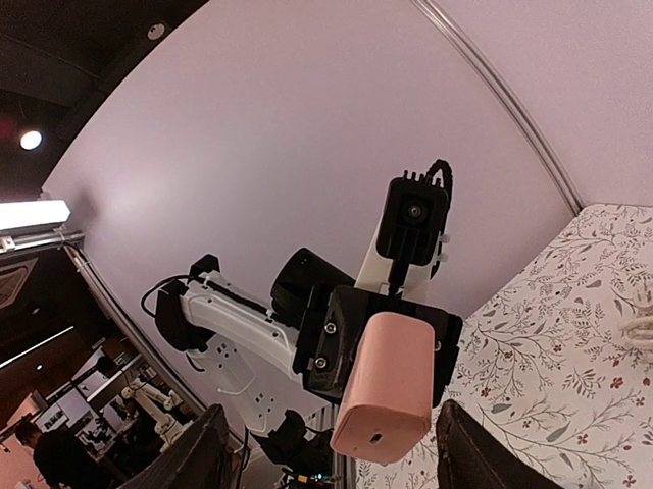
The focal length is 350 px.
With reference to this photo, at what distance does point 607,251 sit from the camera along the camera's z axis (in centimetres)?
47.4

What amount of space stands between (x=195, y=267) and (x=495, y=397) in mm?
456

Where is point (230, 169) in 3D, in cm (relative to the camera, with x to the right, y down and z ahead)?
(-20.7, -15.4, 70.6)

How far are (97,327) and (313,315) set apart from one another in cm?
90.2

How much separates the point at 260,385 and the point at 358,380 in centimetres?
46.1

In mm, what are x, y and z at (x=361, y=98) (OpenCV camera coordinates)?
(70, -299, 678)

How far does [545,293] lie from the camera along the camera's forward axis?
53.7 cm

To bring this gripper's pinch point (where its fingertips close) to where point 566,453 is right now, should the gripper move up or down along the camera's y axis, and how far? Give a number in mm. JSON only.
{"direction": "down", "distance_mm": 176}

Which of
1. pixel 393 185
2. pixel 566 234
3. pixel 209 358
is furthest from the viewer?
pixel 566 234

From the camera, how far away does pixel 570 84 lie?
0.46m

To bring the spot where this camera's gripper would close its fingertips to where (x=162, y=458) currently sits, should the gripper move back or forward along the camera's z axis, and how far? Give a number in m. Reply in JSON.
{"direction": "back", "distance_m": 0.032}

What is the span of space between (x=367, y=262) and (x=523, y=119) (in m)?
0.65

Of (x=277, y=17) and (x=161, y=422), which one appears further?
(x=161, y=422)

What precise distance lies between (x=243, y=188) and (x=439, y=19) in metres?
0.57

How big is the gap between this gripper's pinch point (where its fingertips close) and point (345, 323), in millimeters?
73

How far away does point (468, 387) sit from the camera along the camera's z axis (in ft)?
1.62

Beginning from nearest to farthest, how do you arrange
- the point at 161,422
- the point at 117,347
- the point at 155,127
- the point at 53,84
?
the point at 155,127
the point at 161,422
the point at 53,84
the point at 117,347

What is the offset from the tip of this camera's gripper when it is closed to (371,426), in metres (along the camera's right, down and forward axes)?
(0.013, 0.005, 0.005)

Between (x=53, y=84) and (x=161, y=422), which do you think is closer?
(x=161, y=422)

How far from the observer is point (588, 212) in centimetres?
61.7

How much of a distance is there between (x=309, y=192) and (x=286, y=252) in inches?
5.28

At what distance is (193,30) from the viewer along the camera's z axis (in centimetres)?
66.5

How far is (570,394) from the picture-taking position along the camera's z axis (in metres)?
0.33

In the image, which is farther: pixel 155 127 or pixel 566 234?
pixel 155 127

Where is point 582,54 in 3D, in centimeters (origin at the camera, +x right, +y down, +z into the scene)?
(39.8, -29.4, 38.9)

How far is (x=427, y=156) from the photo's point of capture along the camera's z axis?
0.69 meters

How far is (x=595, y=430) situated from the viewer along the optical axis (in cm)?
26.0
